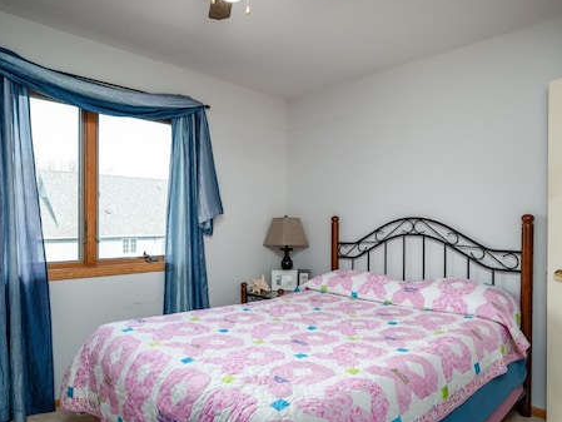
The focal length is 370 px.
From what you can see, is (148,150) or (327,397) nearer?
(327,397)

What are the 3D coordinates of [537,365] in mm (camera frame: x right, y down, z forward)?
(1705, 1025, 2376)

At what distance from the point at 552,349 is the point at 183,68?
3467 mm

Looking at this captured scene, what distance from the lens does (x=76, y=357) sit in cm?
203

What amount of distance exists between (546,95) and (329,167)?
1.82m

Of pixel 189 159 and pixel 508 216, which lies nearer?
pixel 508 216

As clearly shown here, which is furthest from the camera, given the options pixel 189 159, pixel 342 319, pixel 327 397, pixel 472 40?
pixel 189 159

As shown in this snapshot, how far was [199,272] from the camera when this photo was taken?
324 cm

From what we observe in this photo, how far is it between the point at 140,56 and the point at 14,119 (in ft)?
3.58

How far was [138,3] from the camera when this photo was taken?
7.81 ft

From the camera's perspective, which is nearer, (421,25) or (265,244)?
(421,25)

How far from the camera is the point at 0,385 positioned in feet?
7.40

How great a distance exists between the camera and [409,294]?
8.40 feet

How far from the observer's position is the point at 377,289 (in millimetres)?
2754

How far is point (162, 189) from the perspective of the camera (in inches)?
129

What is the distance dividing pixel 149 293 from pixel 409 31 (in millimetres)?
2792

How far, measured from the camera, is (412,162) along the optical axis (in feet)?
10.1

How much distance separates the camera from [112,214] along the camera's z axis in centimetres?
299

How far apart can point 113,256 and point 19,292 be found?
69 centimetres

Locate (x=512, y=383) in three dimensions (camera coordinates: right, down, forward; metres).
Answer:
(1.37, 1.02, 2.12)

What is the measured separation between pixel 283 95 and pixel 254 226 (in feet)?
4.67

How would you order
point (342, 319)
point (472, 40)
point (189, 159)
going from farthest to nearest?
point (189, 159) → point (472, 40) → point (342, 319)

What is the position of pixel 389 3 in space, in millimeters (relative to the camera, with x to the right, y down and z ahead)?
(657, -1242, 2294)
